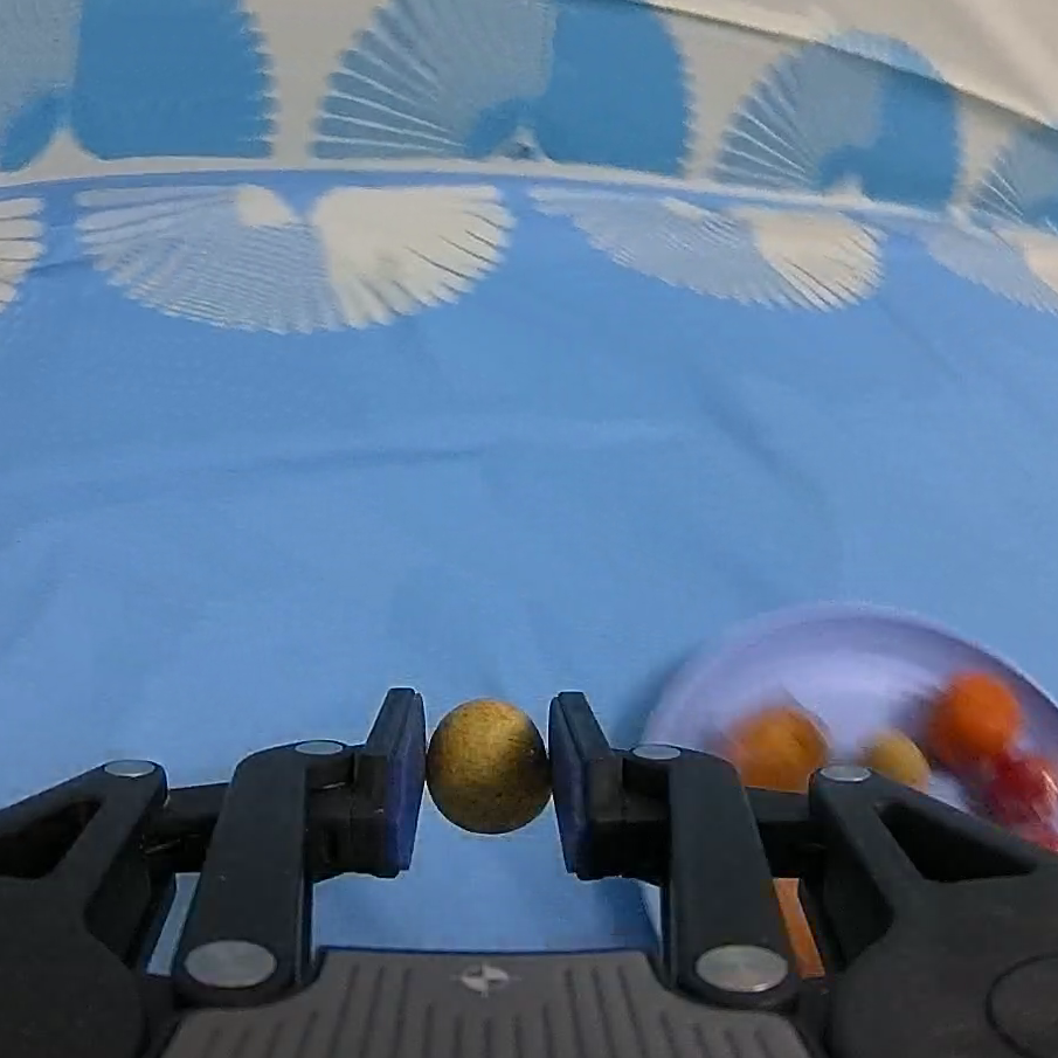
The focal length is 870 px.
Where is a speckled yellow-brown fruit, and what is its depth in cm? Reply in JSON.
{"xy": [489, 766], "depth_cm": 13.2}
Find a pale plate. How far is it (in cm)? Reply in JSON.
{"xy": [761, 655], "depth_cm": 31.2}
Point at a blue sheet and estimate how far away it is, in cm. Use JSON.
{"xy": [400, 513], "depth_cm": 37.0}
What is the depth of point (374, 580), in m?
0.343
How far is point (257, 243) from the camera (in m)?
0.501
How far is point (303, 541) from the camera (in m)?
0.351
